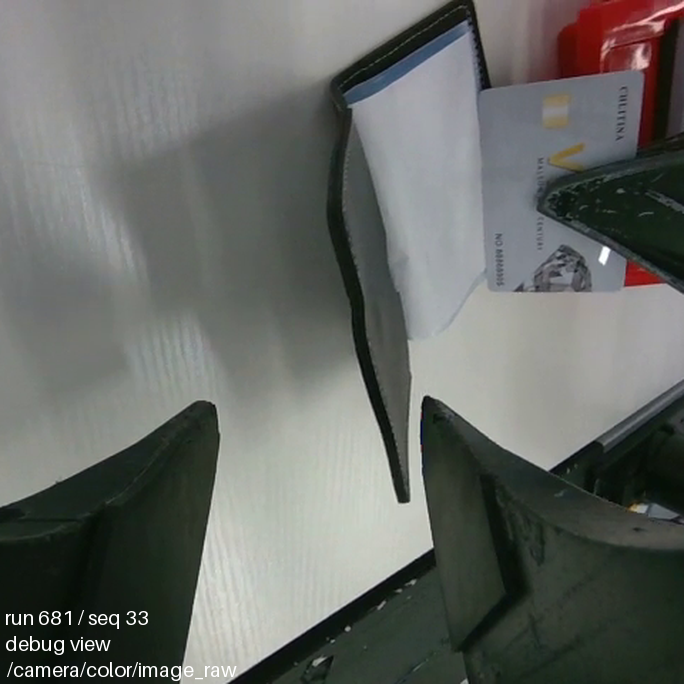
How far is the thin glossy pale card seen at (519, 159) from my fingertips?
0.136 m
